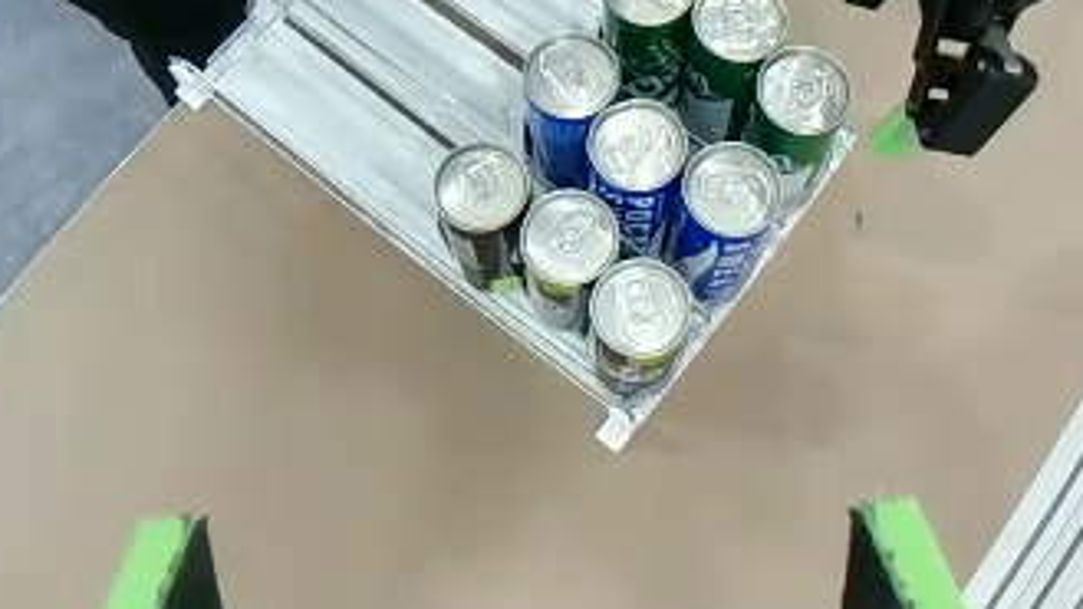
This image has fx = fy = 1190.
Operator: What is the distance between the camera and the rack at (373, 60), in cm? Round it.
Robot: The rack at (373, 60) has a depth from the camera of 78 cm.
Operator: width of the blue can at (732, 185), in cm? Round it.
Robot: Edge to edge, the blue can at (732, 185) spans 5 cm.
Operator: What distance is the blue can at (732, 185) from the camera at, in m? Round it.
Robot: Seen from the camera, the blue can at (732, 185) lies at a depth of 0.60 m.
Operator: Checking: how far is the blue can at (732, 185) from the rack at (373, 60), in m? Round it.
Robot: The actual distance between the blue can at (732, 185) and the rack at (373, 60) is close to 0.29 m.
